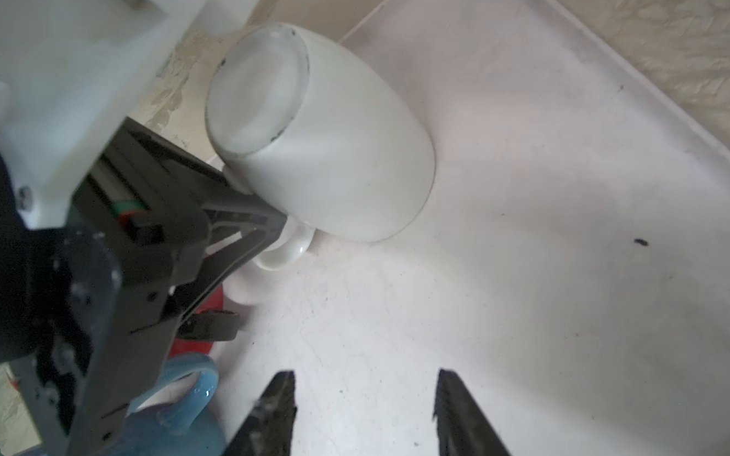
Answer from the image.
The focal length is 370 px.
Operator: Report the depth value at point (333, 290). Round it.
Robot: 9 in
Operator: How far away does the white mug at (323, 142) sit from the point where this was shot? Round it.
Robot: 6 in
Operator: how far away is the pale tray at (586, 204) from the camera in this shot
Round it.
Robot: 7 in
